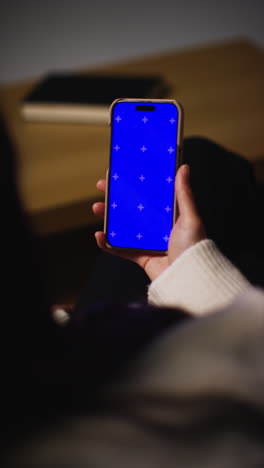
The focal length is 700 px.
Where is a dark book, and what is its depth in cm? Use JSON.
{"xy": [85, 96], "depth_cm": 93.2}
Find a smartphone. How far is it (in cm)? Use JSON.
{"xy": [142, 173], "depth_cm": 68.6}
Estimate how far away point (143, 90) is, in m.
0.93
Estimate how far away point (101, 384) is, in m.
0.42
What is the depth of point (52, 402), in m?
0.41
